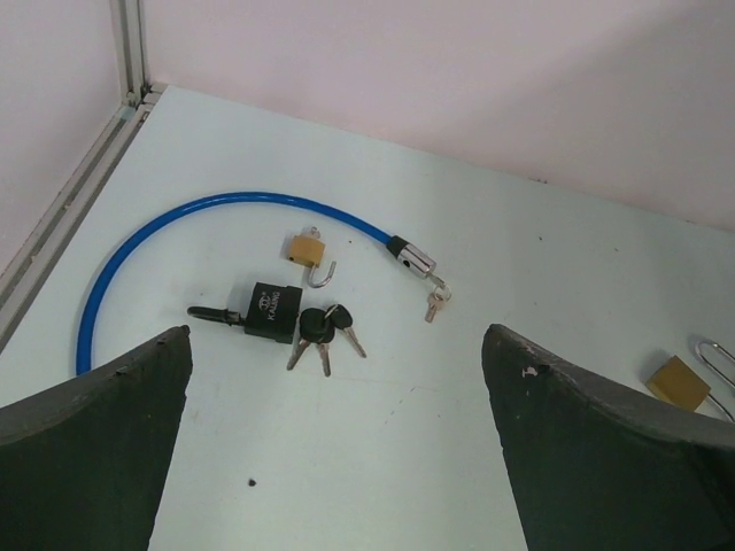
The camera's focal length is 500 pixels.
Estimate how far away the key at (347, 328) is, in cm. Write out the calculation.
Actual size ≈ 5.7 cm
Opposite edges: (333, 307), (365, 352)
Size in pixels = √((365 - 333)² + (352 - 307)²) = 55 px
Depth = focal length · actual size / size in pixels = 500 · 5.7 / 55 = 51.8 cm
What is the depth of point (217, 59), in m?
0.67
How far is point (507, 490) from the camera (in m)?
0.44
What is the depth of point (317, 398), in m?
0.46
